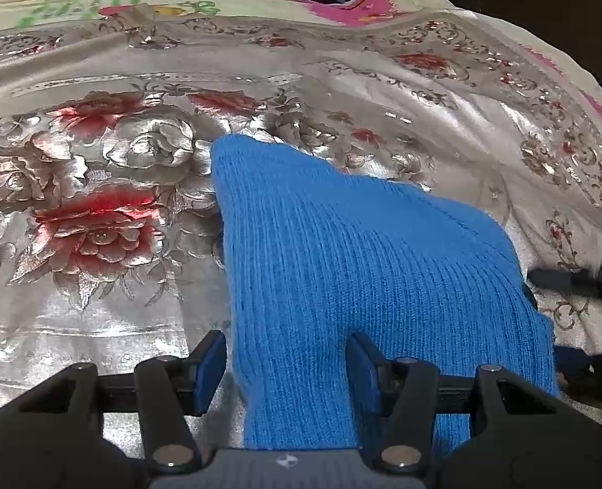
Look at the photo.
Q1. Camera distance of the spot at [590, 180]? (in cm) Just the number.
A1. 48.8

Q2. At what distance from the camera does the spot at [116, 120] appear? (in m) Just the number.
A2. 0.315

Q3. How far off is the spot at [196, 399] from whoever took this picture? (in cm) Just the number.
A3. 9.5

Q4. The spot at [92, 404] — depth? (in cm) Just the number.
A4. 7.4

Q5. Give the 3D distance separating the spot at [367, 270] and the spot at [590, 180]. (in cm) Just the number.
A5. 54.9

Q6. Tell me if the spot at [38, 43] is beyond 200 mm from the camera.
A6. yes

